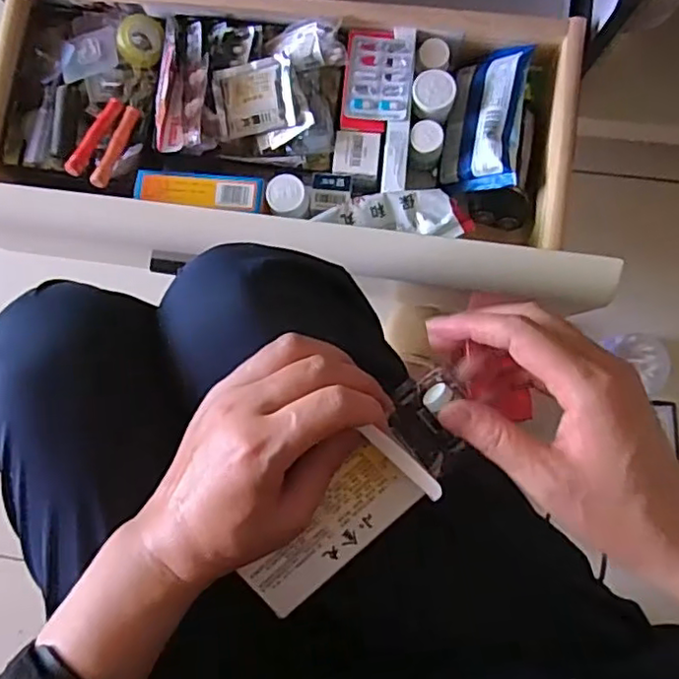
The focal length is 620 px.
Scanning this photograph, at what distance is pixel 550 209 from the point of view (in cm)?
54.4

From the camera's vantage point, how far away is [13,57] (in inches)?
22.34

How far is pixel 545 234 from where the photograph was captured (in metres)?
0.54

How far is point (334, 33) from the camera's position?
1.824ft

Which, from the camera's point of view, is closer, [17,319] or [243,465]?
[243,465]

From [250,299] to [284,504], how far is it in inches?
4.56

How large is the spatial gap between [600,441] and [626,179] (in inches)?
25.66

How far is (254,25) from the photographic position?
22.33 inches

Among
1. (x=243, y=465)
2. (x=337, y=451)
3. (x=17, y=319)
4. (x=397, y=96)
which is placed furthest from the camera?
(x=397, y=96)

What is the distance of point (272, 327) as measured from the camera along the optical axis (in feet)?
1.16

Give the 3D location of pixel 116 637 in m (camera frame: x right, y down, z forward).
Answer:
(-0.102, 0.135, 0.286)

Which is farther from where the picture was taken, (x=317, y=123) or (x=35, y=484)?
(x=317, y=123)

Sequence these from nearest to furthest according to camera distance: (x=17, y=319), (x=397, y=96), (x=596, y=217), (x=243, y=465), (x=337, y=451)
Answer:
1. (x=243, y=465)
2. (x=337, y=451)
3. (x=17, y=319)
4. (x=397, y=96)
5. (x=596, y=217)

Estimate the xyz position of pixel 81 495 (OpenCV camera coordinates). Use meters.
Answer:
(-0.139, 0.084, 0.332)

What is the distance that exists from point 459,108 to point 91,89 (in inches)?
14.10

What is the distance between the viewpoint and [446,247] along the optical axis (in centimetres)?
49.6

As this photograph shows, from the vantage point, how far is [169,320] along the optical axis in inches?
14.25

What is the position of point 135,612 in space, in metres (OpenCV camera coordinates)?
(-0.095, 0.126, 0.292)

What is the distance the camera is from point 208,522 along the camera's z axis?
28.8 cm

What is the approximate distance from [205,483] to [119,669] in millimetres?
92

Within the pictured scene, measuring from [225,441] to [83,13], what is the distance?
0.51 metres

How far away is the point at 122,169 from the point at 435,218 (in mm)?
293

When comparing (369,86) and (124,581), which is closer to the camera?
(124,581)
